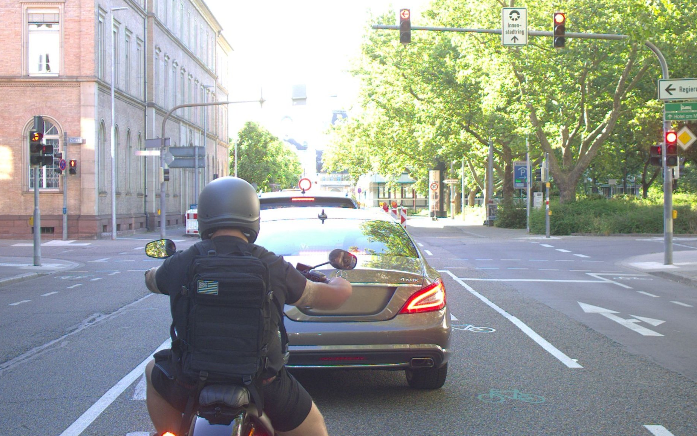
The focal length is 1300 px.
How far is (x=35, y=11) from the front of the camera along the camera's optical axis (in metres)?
48.3

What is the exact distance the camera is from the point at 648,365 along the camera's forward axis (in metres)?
12.2

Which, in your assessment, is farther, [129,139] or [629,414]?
[129,139]

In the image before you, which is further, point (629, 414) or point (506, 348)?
point (506, 348)

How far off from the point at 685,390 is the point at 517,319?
5.94 metres

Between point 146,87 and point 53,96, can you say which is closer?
point 53,96

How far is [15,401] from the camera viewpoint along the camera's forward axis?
10.1 metres

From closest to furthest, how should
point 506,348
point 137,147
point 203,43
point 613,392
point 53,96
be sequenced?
point 613,392 < point 506,348 < point 53,96 < point 137,147 < point 203,43

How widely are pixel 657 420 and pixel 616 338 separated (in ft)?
18.0

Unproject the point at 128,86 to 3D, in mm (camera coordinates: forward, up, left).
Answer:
(53798, 5428, 9140)

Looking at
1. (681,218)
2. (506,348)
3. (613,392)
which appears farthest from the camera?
(681,218)

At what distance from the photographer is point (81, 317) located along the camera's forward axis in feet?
56.2

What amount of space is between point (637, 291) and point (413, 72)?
178ft

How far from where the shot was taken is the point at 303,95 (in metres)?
51.8

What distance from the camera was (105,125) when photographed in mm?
48284

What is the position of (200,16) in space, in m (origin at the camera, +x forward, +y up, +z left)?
(76.20, 11.76, 8.69)

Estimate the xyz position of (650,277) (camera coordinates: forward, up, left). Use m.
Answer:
(26.48, -1.20, -6.17)

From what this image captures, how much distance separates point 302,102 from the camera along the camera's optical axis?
51.8 m

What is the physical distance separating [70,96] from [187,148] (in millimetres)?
16548

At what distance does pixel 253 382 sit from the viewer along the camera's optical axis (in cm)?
491

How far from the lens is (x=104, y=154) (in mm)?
48300

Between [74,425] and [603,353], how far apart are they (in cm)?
605

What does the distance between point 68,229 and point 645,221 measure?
22783mm
